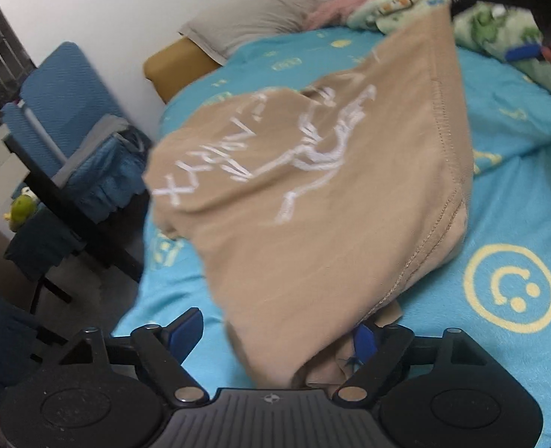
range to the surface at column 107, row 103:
97 centimetres
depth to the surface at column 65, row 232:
83 centimetres
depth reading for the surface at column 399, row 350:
8 centimetres
